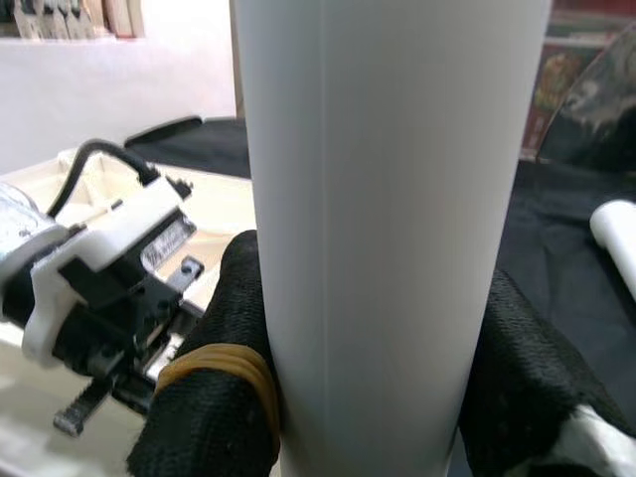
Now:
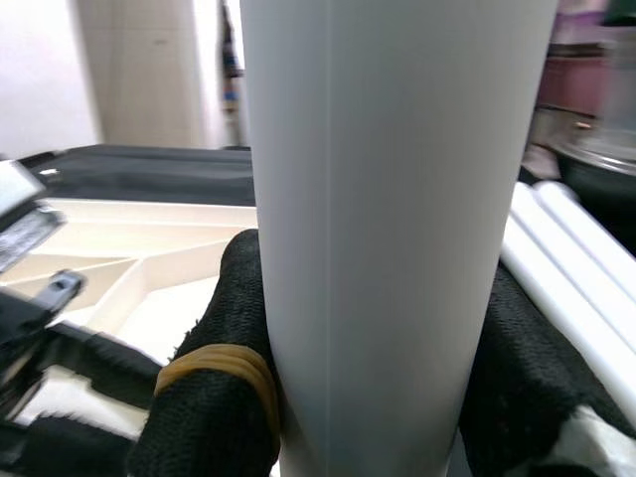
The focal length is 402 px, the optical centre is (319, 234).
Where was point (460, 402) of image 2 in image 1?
on the gripper
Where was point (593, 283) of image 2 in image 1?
out of view
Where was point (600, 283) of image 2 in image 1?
out of view
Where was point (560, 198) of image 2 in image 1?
out of view
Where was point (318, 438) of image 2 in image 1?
on the gripper
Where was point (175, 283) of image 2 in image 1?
hidden
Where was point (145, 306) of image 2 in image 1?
hidden
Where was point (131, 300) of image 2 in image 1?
hidden
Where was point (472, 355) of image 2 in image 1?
on the gripper
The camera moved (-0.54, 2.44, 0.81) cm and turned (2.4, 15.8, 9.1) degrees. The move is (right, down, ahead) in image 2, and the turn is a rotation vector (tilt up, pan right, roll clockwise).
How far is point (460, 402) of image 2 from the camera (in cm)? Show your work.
In image 1: it moves with the camera, so can't triangulate
Depth by eye ≈ 6.4 cm
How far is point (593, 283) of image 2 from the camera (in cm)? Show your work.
In image 1: out of view, so can't triangulate
Depth by eye ≈ 31.2 cm
